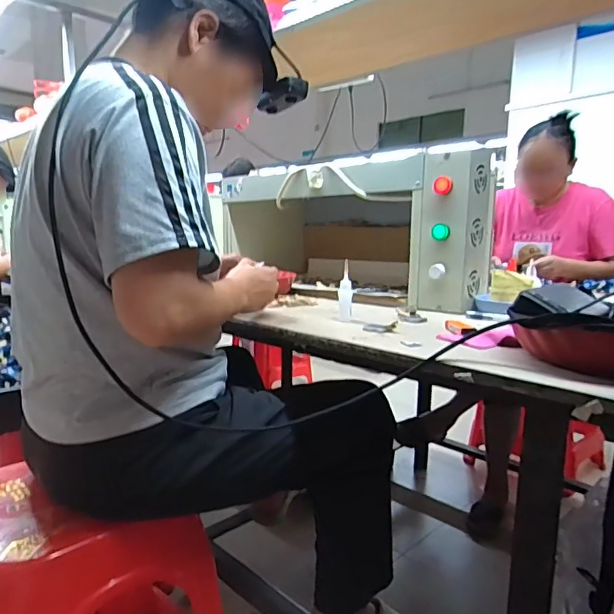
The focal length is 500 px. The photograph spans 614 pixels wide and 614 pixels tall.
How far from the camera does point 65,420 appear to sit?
61.8cm

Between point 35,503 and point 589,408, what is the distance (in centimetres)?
70.1

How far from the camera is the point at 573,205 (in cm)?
181.5

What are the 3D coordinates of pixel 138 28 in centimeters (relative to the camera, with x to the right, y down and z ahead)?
(-23.5, -38.6, 70.8)

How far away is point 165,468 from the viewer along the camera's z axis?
0.66 metres

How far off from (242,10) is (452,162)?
1.374 ft

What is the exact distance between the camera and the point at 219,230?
1373 millimetres

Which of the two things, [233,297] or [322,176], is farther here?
[322,176]

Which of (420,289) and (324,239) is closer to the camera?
(420,289)

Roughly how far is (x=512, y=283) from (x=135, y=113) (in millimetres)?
659

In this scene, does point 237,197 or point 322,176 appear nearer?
point 322,176

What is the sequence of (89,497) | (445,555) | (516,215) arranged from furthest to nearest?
(516,215)
(445,555)
(89,497)

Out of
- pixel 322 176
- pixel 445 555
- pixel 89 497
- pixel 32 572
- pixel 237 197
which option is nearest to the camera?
pixel 32 572

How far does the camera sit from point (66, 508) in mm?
709

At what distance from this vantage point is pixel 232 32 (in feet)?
2.36

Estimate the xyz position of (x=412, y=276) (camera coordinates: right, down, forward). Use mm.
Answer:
(201, -58, 962)

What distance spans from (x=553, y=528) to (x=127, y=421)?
52.8cm

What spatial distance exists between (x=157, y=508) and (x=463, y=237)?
0.66 metres

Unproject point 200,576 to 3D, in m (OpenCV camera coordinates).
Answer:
(-0.158, 0.399, 0.735)

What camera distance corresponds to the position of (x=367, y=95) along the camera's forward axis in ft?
5.89

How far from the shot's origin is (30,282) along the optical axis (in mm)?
617

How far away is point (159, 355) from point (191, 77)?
1.319ft

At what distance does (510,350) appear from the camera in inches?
23.53
